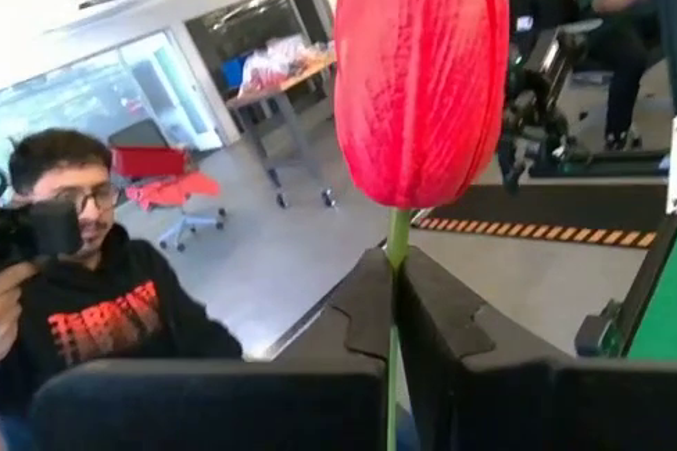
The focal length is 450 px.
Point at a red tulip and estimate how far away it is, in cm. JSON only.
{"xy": [419, 77], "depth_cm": 8.2}
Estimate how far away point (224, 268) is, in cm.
344.8
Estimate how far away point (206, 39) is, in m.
5.50
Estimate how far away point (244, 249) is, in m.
3.61
